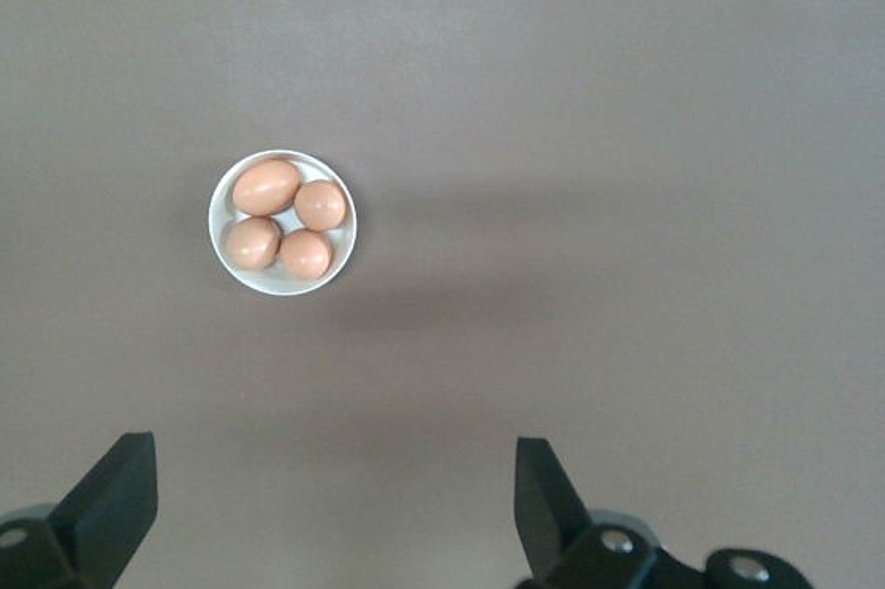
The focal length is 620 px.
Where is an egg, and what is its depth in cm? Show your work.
Pixel: (263, 190)
Edge pixels: (232, 199), (300, 177)
Apparent span = sqrt((300 - 232)**2 + (199 - 177)**2) = 71 px
Physical span ~ 5.7 cm
Distance from the camera = focal length * physical span / apparent span = 620 * 5.7 / 71 = 49.8 cm
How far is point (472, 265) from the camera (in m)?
0.541
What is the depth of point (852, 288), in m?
0.538
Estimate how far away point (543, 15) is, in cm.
50.0
